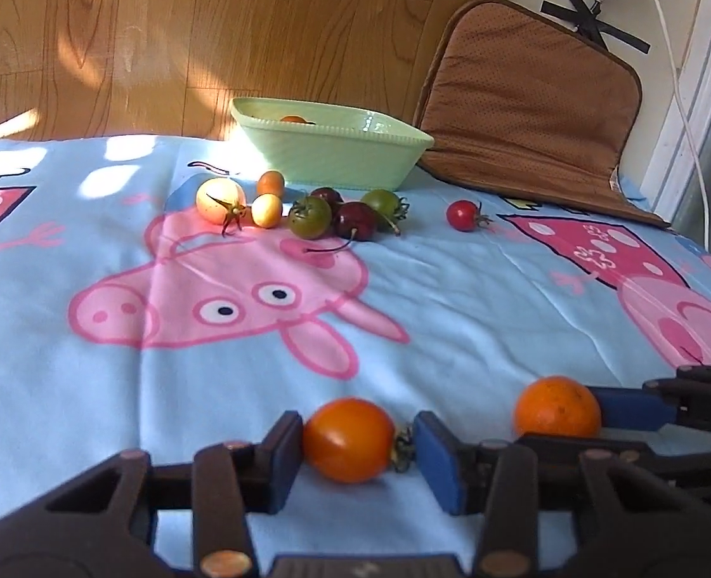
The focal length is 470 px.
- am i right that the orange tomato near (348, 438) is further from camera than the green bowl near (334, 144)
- no
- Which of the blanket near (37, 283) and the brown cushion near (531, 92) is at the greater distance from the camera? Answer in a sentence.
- The brown cushion lies farther out.
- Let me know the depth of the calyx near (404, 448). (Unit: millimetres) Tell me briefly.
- Looks like 156 mm.
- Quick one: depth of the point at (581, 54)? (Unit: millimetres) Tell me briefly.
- Somewhere near 560 mm.
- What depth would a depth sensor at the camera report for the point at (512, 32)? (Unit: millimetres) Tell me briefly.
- Approximately 521 mm.
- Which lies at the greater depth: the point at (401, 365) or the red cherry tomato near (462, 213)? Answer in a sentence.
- It would be the red cherry tomato near (462, 213).
